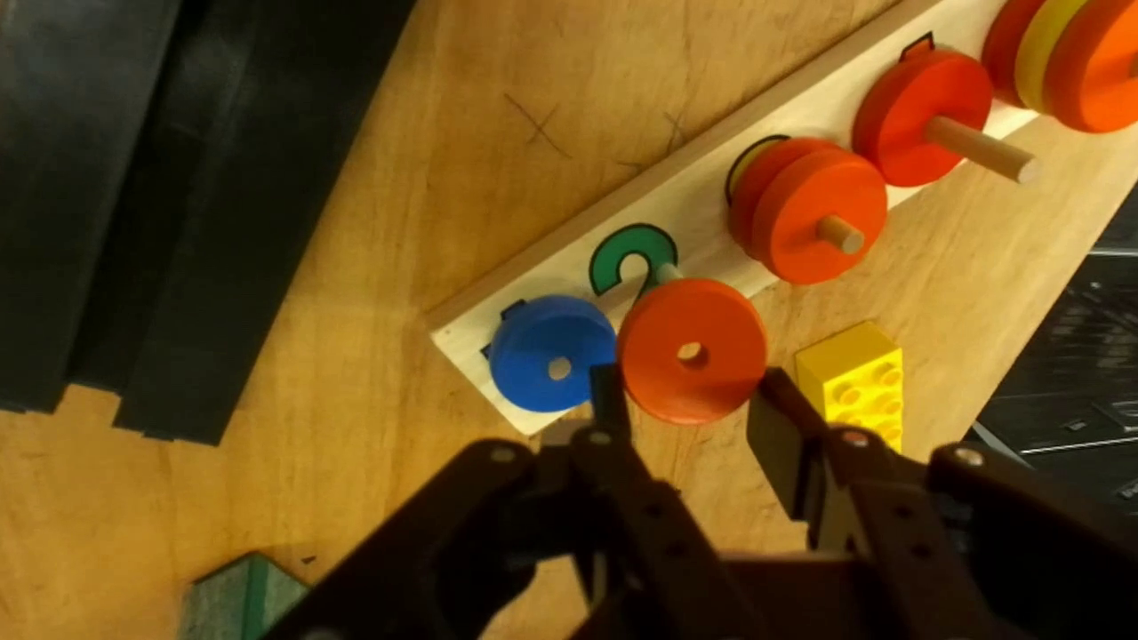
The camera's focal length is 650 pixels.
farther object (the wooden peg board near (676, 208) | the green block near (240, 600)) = green block
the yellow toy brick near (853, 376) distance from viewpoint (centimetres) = 23.2
